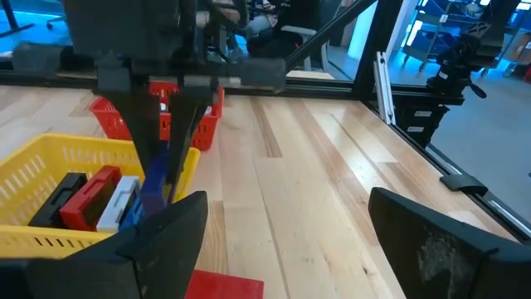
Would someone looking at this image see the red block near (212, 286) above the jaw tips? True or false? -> False.
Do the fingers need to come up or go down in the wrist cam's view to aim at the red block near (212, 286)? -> down
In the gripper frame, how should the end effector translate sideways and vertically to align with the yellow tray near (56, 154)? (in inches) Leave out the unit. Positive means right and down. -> [-8.4, 1.3]
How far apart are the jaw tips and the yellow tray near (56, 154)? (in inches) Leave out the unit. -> 10.1
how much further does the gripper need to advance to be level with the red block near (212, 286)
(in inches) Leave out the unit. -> 2.2
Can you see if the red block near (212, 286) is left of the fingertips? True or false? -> True.
